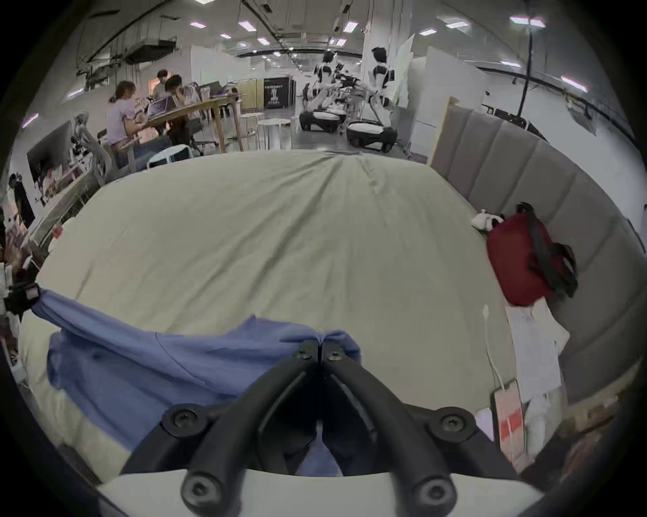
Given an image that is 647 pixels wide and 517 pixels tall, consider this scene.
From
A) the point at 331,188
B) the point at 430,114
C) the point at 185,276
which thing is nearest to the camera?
the point at 185,276

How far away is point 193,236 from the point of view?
1.123ft

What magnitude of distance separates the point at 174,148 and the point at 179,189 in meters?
1.002

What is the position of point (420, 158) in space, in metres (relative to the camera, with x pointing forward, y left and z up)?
(2.330, -1.419, 1.476)

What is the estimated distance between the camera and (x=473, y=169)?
1.631ft

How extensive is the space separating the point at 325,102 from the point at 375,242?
370.0 cm

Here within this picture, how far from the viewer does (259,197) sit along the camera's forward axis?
45.0cm

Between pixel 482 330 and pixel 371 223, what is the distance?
0.314m

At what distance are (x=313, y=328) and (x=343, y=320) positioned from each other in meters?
0.043

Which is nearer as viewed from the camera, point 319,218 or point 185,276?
point 185,276

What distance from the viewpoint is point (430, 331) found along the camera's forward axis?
0.825 ft

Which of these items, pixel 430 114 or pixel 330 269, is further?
pixel 430 114

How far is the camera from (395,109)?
228.3 cm

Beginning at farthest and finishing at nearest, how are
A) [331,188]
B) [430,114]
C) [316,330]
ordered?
[430,114]
[331,188]
[316,330]

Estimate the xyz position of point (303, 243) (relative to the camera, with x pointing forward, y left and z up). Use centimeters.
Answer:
(35.0, 3.7, 2.7)

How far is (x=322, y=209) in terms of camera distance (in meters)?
0.427

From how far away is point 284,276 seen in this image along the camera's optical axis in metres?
0.299

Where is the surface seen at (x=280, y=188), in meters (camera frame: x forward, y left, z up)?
(0.483, 0.115, 0.188)

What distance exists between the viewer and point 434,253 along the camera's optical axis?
0.363 m

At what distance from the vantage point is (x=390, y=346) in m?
0.236

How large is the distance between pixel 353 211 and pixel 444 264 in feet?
0.767

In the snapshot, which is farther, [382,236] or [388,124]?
[388,124]

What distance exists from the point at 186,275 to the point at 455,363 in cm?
45.7
